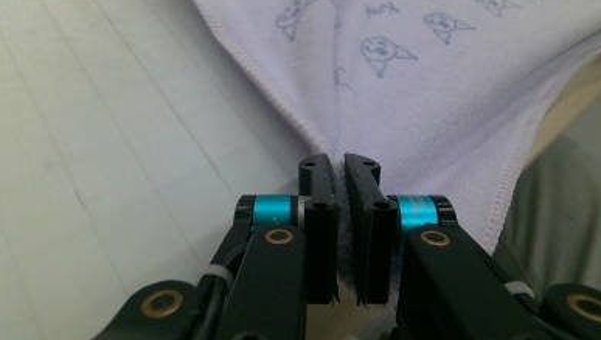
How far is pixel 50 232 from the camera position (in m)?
0.097

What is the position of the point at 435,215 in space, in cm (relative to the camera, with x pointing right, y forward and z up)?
(3.2, 8.0, -1.1)

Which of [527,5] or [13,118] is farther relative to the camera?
[527,5]

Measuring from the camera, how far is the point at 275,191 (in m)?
0.117

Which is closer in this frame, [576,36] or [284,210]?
[284,210]

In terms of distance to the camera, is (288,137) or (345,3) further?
(345,3)

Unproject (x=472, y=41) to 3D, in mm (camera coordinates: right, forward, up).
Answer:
(89, 172, 67)

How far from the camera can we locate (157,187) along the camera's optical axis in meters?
0.111

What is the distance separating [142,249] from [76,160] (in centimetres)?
4.0

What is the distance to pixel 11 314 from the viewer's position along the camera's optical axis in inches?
3.36

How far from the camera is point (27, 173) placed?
0.106 m

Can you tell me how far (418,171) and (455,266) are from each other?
0.197 ft

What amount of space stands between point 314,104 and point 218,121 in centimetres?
3.8

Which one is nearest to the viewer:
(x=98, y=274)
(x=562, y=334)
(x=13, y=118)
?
(x=562, y=334)

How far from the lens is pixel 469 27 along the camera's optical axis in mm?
179

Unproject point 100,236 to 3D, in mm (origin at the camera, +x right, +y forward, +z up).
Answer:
(-59, 99, -20)

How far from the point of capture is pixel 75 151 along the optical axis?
113 millimetres

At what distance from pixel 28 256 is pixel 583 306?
0.416ft

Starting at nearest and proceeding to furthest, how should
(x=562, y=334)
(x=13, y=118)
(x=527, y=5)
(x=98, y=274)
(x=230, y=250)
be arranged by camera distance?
(x=562, y=334), (x=230, y=250), (x=98, y=274), (x=13, y=118), (x=527, y=5)

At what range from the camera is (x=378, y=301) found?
0.081m

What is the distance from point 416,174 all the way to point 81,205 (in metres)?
0.109

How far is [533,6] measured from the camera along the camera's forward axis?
20.3 centimetres

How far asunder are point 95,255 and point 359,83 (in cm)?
11.1
